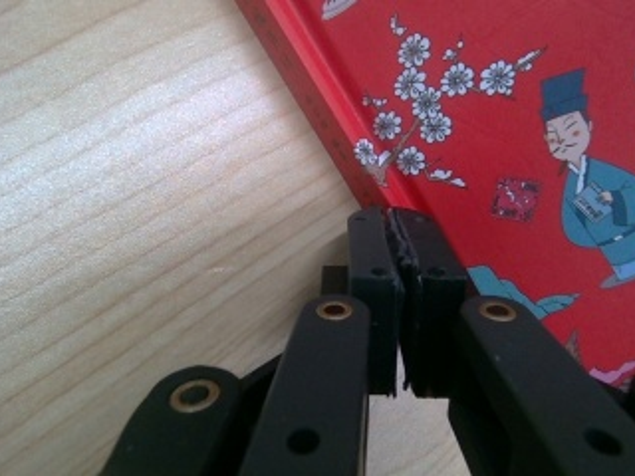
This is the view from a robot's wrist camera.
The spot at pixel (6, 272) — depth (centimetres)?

roughly 8.0 cm

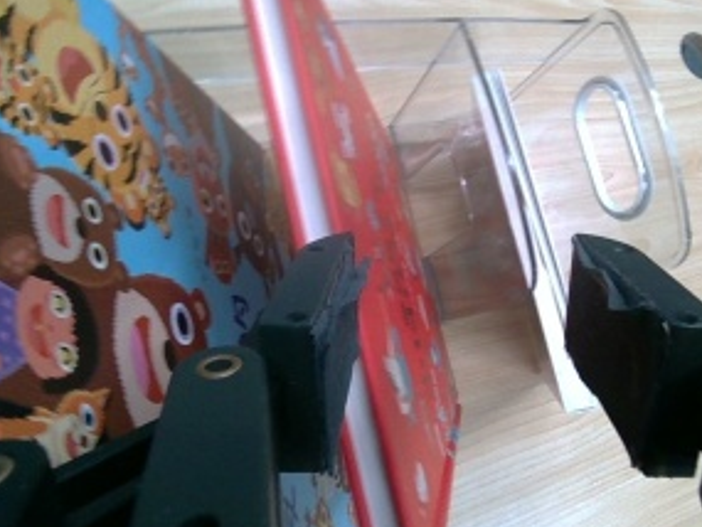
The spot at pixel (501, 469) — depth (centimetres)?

roughly 35.3 cm

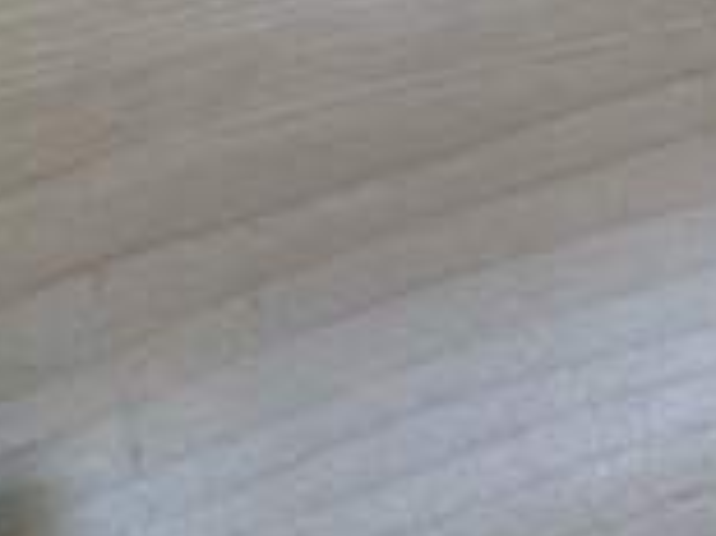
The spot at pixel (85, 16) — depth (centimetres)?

roughly 12.8 cm

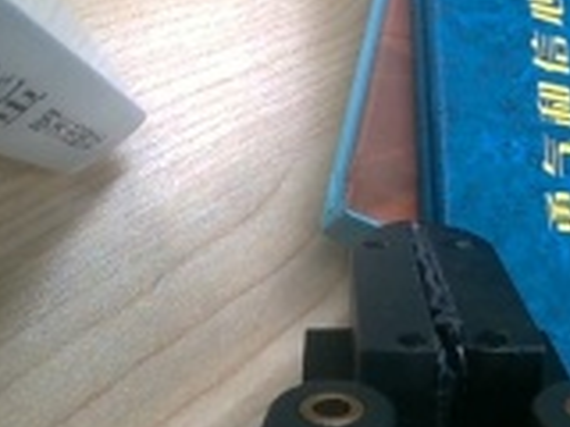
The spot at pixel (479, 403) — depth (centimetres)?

roughly 7.6 cm

